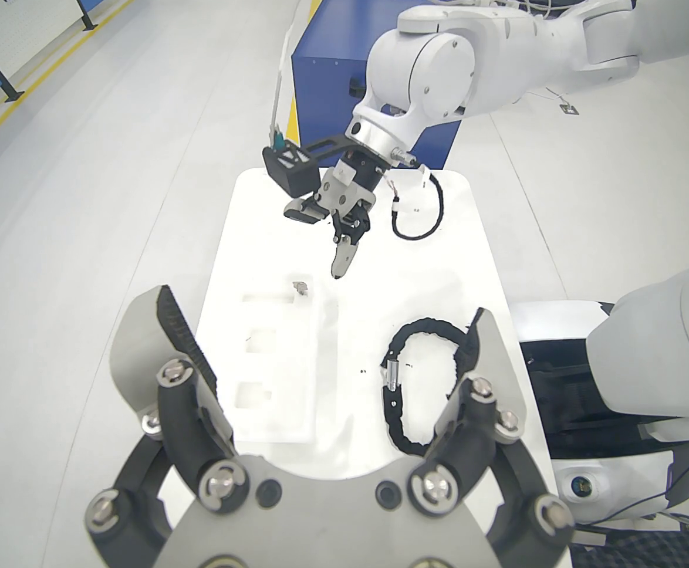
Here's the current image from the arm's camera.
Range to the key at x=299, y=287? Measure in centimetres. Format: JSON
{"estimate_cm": 51.9}
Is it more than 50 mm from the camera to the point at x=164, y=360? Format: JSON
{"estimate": true}
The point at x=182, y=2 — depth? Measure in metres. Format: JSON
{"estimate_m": 3.055}
